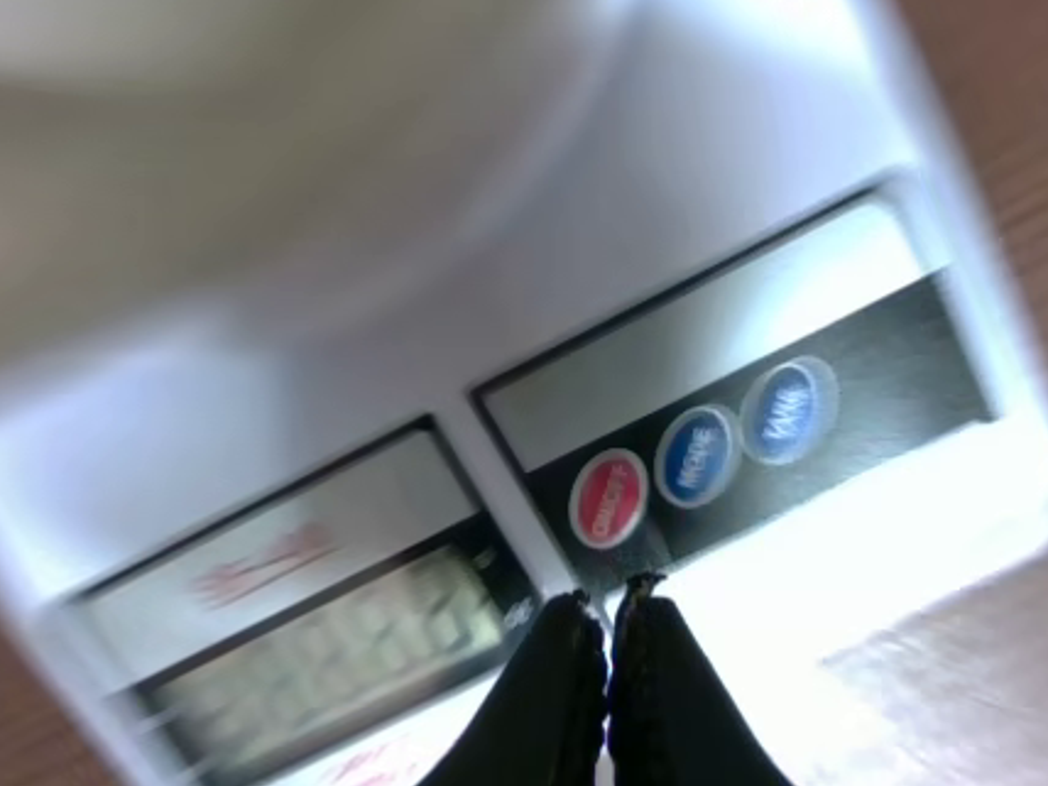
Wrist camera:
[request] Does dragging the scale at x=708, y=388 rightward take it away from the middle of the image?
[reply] yes
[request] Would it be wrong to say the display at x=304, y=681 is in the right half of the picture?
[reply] yes
